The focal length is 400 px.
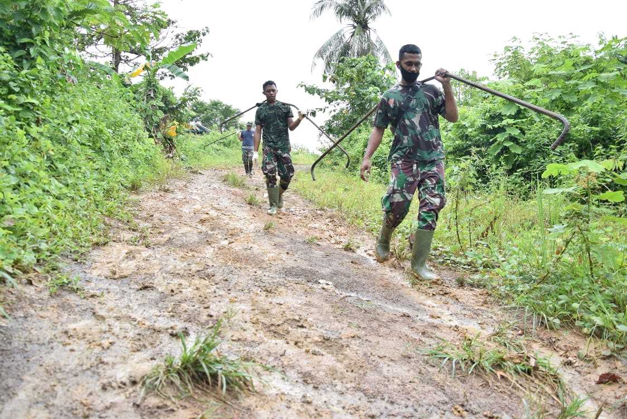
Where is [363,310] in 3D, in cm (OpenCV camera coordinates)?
(37, 74, 293)

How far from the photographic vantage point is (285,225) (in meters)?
5.64

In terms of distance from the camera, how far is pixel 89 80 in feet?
25.3

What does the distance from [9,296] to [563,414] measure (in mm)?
2943

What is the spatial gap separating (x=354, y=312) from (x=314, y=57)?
86.0 feet

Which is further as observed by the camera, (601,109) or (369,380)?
(601,109)

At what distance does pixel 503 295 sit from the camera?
333cm

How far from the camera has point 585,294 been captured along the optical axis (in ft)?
9.42

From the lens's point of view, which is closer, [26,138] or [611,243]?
[611,243]

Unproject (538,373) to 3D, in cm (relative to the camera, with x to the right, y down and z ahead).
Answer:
(126, 92, 224)

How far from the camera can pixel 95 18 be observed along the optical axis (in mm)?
5848

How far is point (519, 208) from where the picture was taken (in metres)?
5.53

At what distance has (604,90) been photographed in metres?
4.57

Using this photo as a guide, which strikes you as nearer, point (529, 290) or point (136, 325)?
point (136, 325)

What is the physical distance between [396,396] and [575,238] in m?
2.50

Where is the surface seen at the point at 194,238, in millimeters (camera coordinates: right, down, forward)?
(-1264, 312, 4242)

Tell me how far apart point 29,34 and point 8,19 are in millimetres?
233

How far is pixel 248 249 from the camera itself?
162 inches

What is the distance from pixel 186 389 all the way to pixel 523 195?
6504mm

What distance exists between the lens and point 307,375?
2027 mm

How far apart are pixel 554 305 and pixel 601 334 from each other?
1.12 feet

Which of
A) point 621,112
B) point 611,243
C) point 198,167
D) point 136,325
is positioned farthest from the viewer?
point 198,167

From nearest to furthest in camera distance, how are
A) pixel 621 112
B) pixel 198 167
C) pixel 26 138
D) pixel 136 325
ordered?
1. pixel 136 325
2. pixel 26 138
3. pixel 621 112
4. pixel 198 167
